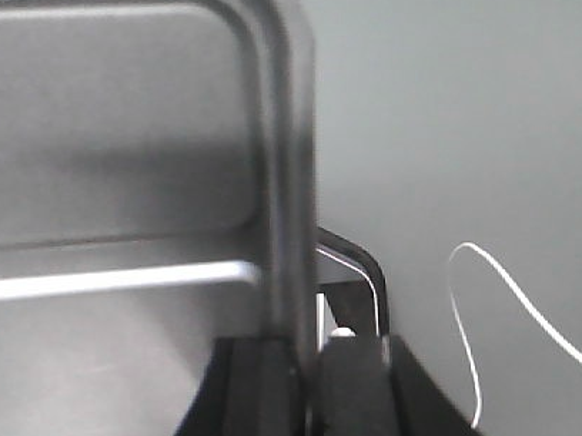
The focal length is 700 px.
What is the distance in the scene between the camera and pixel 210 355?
129mm

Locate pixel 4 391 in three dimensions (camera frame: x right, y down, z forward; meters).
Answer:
(-0.053, 0.032, 0.133)

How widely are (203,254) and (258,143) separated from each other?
22 mm

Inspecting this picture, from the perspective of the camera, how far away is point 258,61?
111 mm

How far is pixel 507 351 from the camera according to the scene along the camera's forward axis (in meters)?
0.999

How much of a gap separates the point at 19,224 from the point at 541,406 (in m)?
0.988

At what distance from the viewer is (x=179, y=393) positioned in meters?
0.135

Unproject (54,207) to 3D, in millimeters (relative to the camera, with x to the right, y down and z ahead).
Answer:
(-39, -2, 117)

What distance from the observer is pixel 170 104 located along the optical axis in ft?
0.366

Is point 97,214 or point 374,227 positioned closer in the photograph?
point 97,214

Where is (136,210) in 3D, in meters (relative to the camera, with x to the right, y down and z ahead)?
(-0.026, -0.001, 0.118)

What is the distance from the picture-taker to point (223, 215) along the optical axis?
12.0cm

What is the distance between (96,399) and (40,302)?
24 mm

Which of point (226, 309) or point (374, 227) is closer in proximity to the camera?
point (226, 309)

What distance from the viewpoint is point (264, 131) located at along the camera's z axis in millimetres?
114

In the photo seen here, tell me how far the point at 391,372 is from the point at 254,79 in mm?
50

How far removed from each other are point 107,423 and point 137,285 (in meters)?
0.034

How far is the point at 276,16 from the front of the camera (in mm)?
107

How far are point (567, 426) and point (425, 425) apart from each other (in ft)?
3.298

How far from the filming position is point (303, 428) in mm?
102
